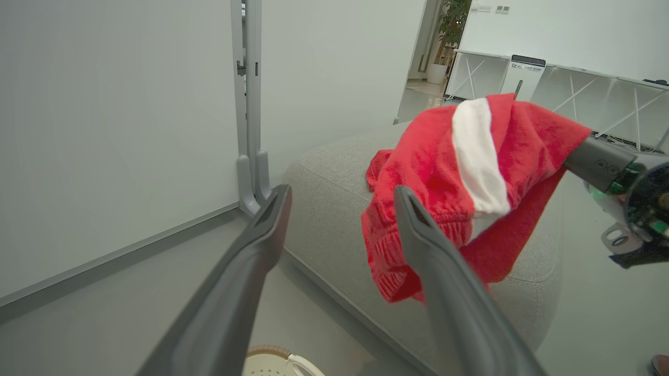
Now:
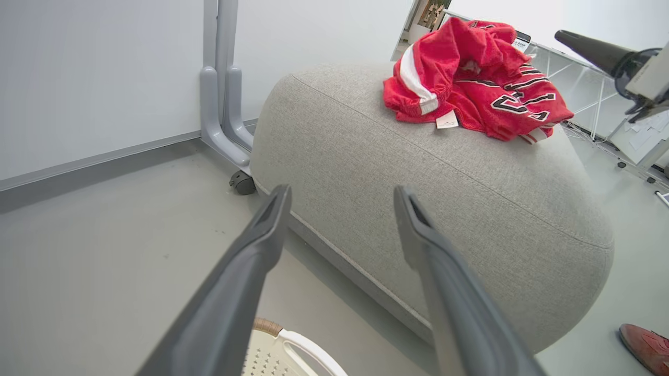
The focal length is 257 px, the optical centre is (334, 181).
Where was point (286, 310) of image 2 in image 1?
[305, 346]
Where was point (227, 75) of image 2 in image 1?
[256, 158]
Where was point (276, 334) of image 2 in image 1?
[286, 358]
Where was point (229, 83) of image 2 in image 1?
[258, 163]
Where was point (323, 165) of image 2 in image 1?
[321, 228]
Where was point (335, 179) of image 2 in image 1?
[330, 238]
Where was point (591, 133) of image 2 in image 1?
[637, 144]
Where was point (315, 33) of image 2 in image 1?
[324, 111]
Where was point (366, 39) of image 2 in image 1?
[370, 103]
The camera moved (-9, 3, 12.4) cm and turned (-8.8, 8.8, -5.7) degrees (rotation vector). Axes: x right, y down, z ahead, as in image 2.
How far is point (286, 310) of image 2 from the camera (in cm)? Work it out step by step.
Same point in image 1: (305, 346)
Lens distortion: small
With the camera's turn undone = (305, 346) rotated by (8.8, -8.8, 5.7) degrees = (254, 294)
Disparity in x = 254 - 286 = -32 px
Pixels from centre = 254 - 334 = -80 px
Depth = (focal length * move right - pixels from centre * move ahead) / disparity = (257 * (-9) - (-80) * 12.4) / (-32) = (-2313 - (-992)) / (-32) = -1321 / (-32) = 41.3 cm
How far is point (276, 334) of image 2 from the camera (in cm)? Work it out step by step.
Same point in image 1: (286, 358)
Lens distortion: small
With the camera's turn undone = (286, 358) rotated by (8.8, -8.8, 5.7) degrees = (235, 304)
Disparity in x = 235 - 276 = -41 px
Pixels from centre = 235 - 334 = -99 px
Depth = (focal length * move right - pixels from centre * move ahead) / disparity = (257 * (-9) - (-99) * 12.4) / (-41) = (-2313 - (-1227.6)) / (-41) = -1085.4 / (-41) = 26.5 cm
